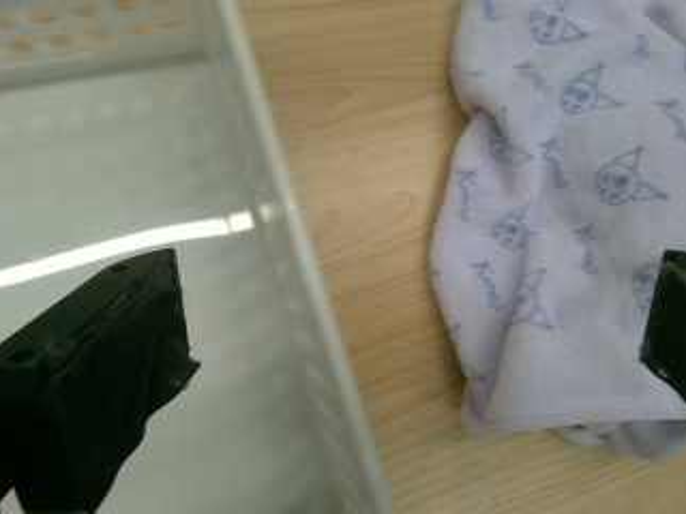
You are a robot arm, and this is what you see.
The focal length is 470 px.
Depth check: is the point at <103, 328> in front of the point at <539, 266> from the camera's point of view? yep
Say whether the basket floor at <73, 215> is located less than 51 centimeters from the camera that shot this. yep
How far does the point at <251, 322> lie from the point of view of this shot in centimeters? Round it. 22
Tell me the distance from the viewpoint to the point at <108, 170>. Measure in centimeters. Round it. 22
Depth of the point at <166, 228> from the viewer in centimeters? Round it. 22
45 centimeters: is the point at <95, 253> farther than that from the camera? nope
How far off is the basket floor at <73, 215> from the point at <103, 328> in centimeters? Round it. 17
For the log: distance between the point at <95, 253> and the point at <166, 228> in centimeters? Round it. 3
